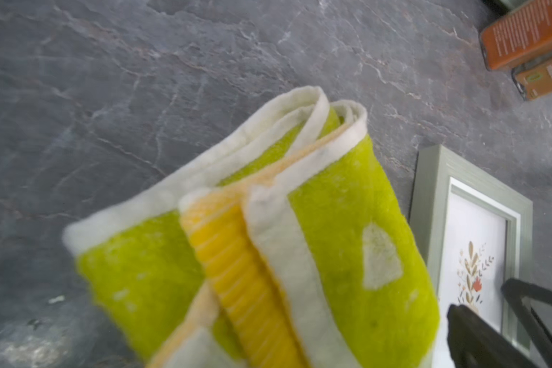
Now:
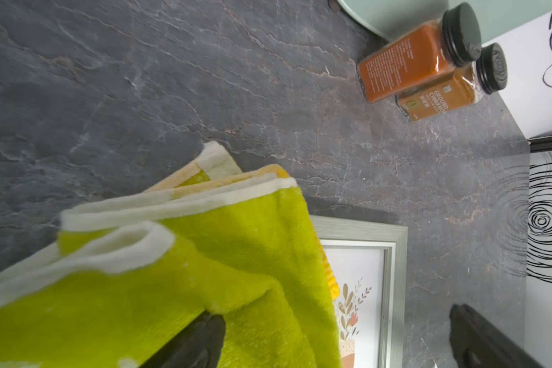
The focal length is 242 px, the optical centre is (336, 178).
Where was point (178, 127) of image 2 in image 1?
[345, 47]
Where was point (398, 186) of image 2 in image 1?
[515, 163]
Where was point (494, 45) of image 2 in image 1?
out of view
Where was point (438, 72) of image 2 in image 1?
out of view
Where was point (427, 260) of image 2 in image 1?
[544, 256]
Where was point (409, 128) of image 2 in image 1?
[524, 107]
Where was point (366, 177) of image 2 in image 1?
[486, 142]
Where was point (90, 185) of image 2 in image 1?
[287, 74]
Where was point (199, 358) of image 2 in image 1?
on the gripper
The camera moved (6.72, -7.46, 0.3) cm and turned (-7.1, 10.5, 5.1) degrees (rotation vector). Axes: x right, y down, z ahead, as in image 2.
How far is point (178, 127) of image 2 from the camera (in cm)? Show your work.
Match in image 1: (345, 47)
Lens distortion: small, but non-square pixels can throw off triangulation
Depth by eye ≈ 15.1 cm
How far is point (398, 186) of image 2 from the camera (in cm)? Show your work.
Match in image 1: (515, 163)
Lens distortion: small
Corrected for the turn = (515, 163) rotated by (7.1, -10.5, -5.1) degrees = (453, 123)
Shift in y = 123 - 186 = -63 px
Pixels from centre = 123 - 178 = -55 px
Depth = (focal length · move down - pixels from centre · move ahead) / shift = (242 · (-7.46) - (-55) · 0.3) / (-63) = (-1805.32 - (-16.5)) / (-63) = -1788.82 / (-63) = 28.4 cm
